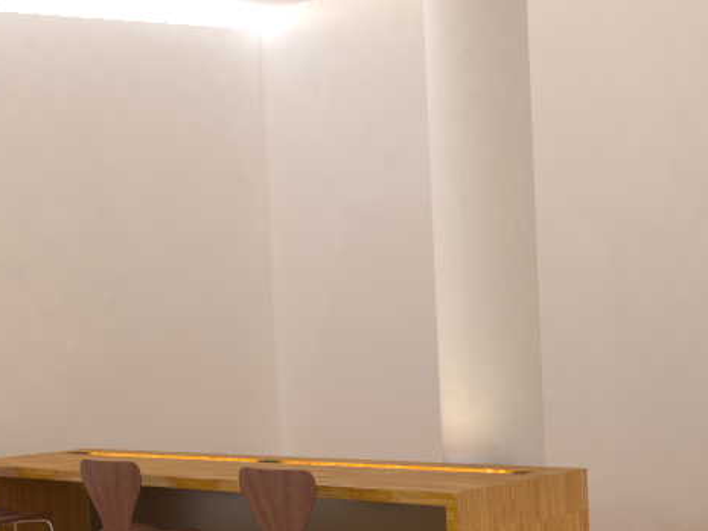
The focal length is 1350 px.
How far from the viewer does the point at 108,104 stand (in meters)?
8.02

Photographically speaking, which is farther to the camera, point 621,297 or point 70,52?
point 70,52

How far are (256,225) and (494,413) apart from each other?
3.69 metres

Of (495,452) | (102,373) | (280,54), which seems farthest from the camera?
(280,54)

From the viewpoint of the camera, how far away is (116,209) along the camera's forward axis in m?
8.00

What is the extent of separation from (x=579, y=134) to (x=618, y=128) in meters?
0.25

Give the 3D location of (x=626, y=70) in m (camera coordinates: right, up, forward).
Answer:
(1.40, 1.00, 6.93)

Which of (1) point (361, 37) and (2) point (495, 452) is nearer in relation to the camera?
(2) point (495, 452)

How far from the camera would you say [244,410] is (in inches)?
337

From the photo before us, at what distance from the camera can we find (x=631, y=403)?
6875 millimetres

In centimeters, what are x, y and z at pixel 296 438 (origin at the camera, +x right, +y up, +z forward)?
(-37, -111, 865)

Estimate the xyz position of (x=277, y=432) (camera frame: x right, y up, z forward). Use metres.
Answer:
(-0.49, -1.09, 8.76)

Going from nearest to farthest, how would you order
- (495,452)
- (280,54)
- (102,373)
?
1. (495,452)
2. (102,373)
3. (280,54)

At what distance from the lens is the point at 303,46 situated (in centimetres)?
861

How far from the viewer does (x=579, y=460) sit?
23.3 ft

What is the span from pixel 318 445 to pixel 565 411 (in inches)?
76.1

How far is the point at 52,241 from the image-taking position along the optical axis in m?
7.68

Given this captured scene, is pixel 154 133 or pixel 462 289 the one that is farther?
pixel 154 133

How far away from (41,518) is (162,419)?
180 centimetres

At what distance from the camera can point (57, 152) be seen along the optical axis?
305 inches

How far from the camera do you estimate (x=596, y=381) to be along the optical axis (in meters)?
7.03

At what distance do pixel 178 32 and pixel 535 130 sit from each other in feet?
7.86

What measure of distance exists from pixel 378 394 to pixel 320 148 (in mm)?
1582
